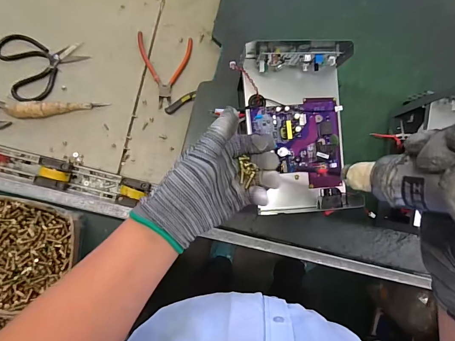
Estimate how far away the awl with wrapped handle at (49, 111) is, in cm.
60.5
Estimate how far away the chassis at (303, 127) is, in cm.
46.8
